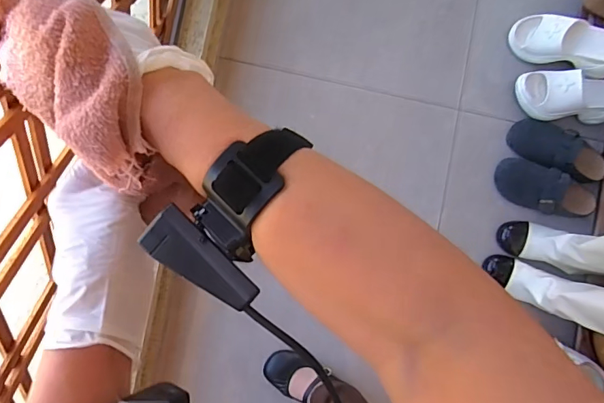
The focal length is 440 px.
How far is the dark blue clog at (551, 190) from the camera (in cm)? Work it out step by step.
Edges: (493, 174), (595, 208)
Physical span ≈ 24.9 cm
Span in the image = √((595 - 493)² + (208 - 174)²) = 108 px
Depth = focal length × physical span / span in the image = 440 × 24.9 / 108 = 101.4 cm
